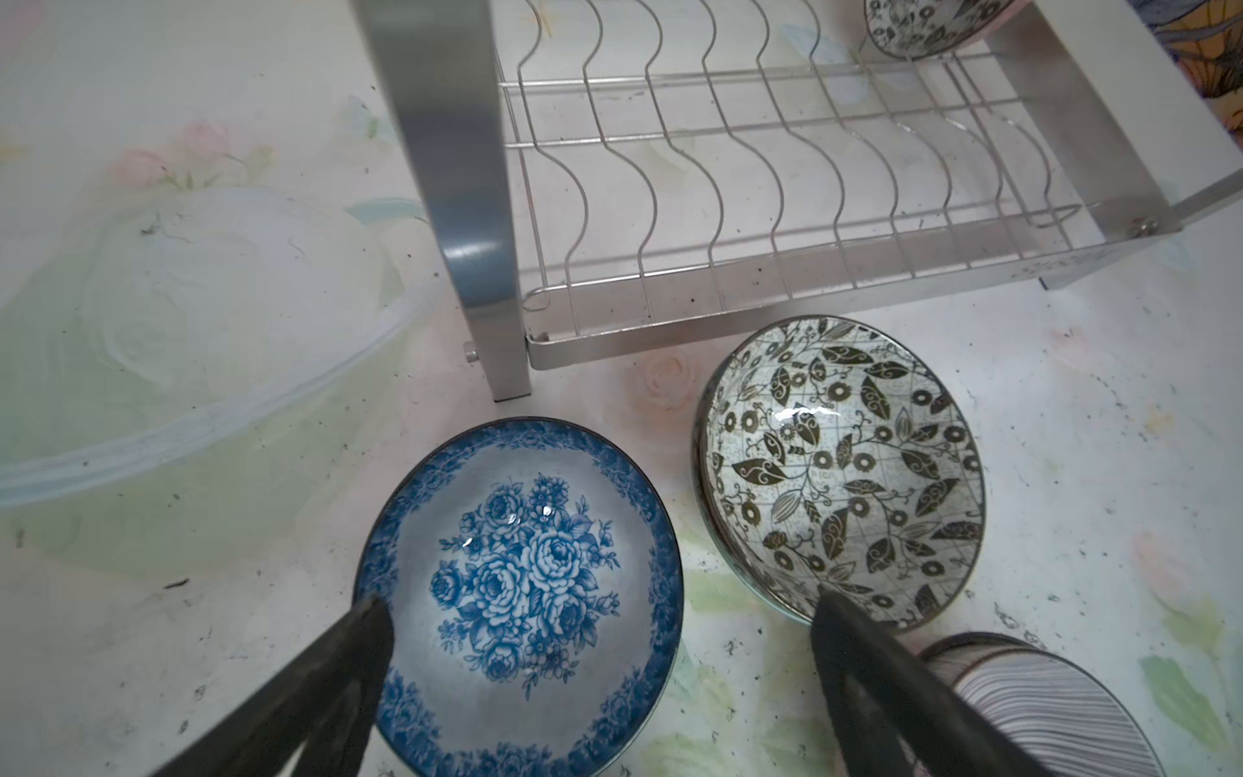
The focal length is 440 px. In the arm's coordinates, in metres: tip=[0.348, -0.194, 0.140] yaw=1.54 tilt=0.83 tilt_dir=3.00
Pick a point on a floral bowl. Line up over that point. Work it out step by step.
Floral bowl: pixel (520, 562)
Going straight down, the gripper lands at: (573, 587)
Offset right in the image ≈ -0.024 m
Offset up in the image ≈ 0.010 m
Image right, in the arm's axes = (cos(yaw), sin(yaw)) = (cos(1.54), sin(1.54)) = (0.031, 1.000)
Image up, in the arm's axes = (-sin(yaw), cos(yaw)) = (-1.000, 0.031)
Move = offset right * image right + offset up * image up = -0.024 * (0.031, 1.000) + 0.010 * (-1.000, 0.031) = (-0.011, -0.024) m
Target = tip + move = (0.348, -0.194) + (-0.011, -0.024) = (0.337, -0.218) m
Distance to move = sqrt((-0.011)^2 + (-0.024)^2) = 0.026 m
Lined up before moving (within 0.02 m)? 0.026 >= 0.02, so no
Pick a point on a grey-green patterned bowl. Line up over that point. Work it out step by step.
Grey-green patterned bowl: pixel (839, 484)
Going straight down, the gripper lands at: (573, 587)
Offset right in the image ≈ 0.133 m
Offset up in the image ≈ 0.042 m
Image right, in the arm's axes = (cos(yaw), sin(yaw)) = (cos(1.54), sin(1.54)) = (0.031, 1.000)
Image up, in the arm's axes = (-sin(yaw), cos(yaw)) = (-1.000, 0.031)
Move = offset right * image right + offset up * image up = 0.133 * (0.031, 1.000) + 0.042 * (-1.000, 0.031) = (-0.038, 0.134) m
Target = tip + move = (0.348, -0.194) + (-0.038, 0.134) = (0.310, -0.060) m
Distance to move = sqrt((-0.038)^2 + 0.134^2) = 0.139 m
Lined up before moving (within 0.02 m)? 0.139 >= 0.02, so no
